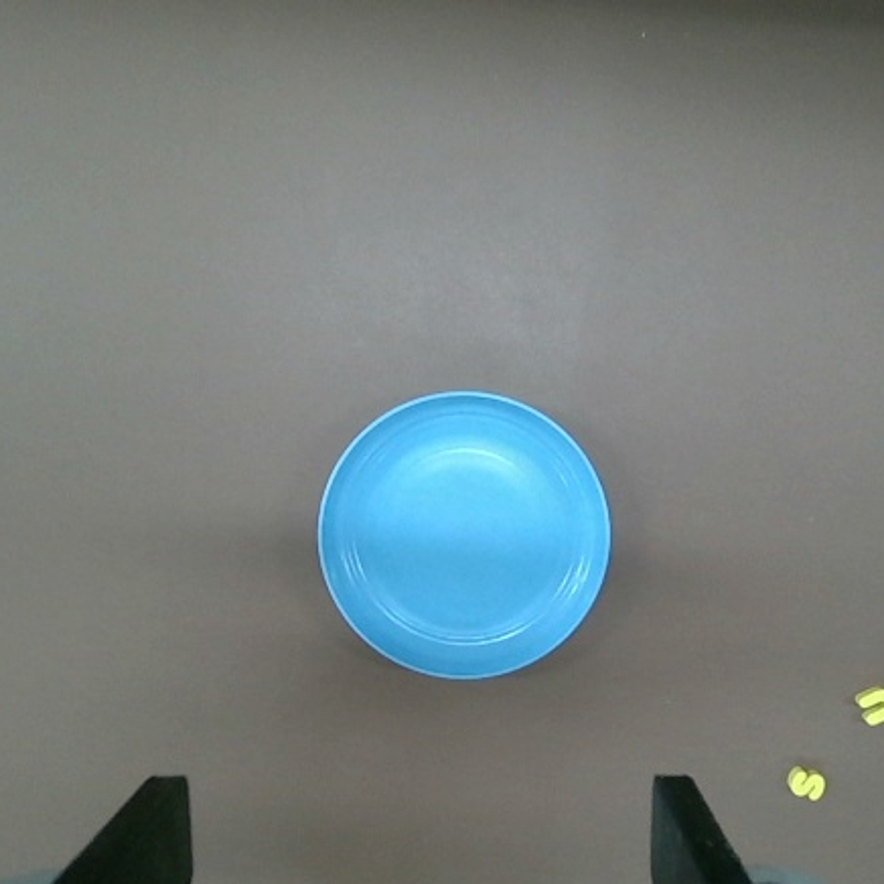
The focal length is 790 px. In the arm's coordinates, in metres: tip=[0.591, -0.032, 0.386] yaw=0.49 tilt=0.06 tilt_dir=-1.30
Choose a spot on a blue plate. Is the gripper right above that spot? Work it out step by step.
Blue plate: pixel (463, 522)
Spot straight below the gripper: (465, 502)
Error right in the image ≈ -0.003 m
Error up in the image ≈ -0.013 m
Image right, in the arm's axes = (cos(yaw), sin(yaw)) = (cos(0.49), sin(0.49)) = (0.882, 0.471)
Image up, in the arm's axes = (-sin(yaw), cos(yaw)) = (-0.471, 0.882)
Move = error right × image right + error up × image up = -0.003 × (0.882, 0.471) + (-0.013) × (-0.471, 0.882) = (0.003, -0.013) m
Goal = tip + move = (0.591, -0.032) + (0.003, -0.013) = (0.594, -0.045) m
Distance to move = √(0.003² + (-0.013)²) = 0.013 m
Lined up (within 0.02 m)? 0.013 < 0.02, so yes
